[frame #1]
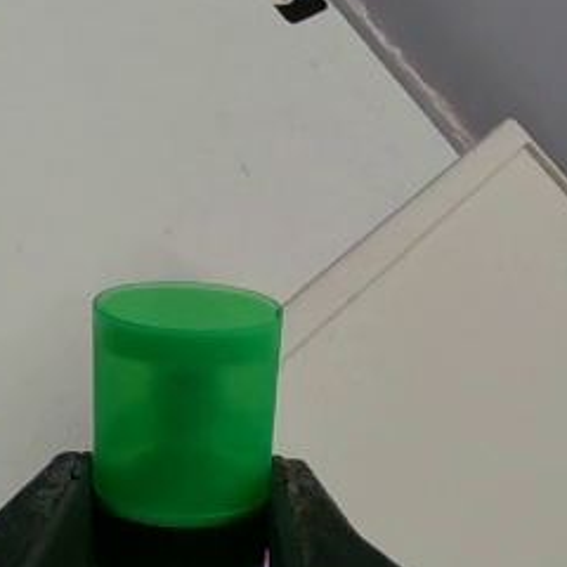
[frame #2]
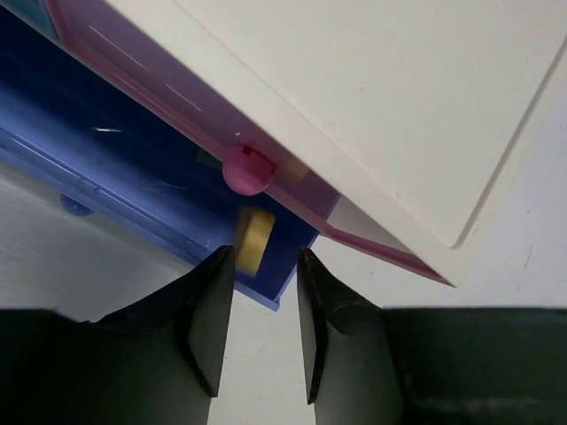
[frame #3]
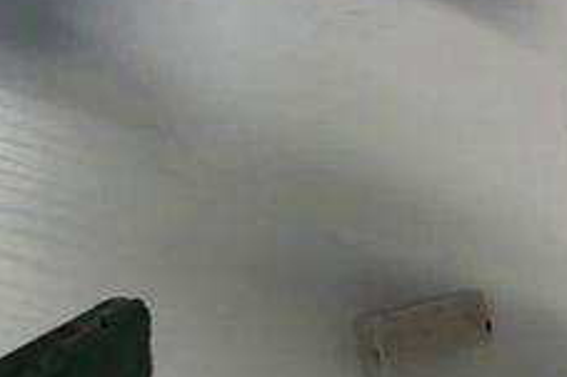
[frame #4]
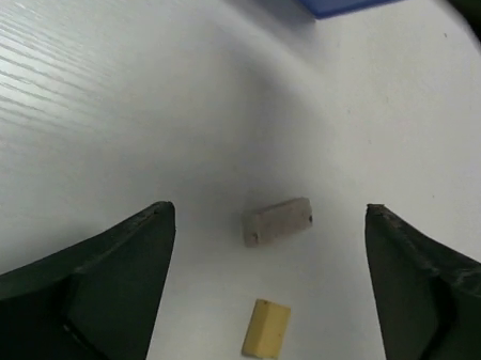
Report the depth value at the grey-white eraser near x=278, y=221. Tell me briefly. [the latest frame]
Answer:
It's 263 millimeters away.
